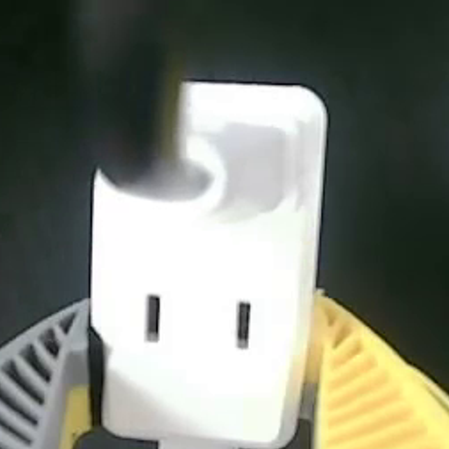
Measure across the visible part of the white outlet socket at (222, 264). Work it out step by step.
True size ≈ 3.2 cm
Opposite edges: (92, 255), (316, 271)
Size in pixels = √((316 - 92)² + (271 - 255)²) = 225 px
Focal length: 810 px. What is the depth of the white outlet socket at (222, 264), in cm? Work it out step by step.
Depth = focal length · true size / size in pixels = 810 · 3.2 / 225 = 11.5 cm
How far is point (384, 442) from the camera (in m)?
0.10
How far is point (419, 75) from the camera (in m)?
0.15
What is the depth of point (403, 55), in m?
0.15
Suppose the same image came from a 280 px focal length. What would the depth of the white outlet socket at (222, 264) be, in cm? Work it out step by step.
Depth = focal length · true size / size in pixels = 280 · 3.2 / 225 = 4.0 cm
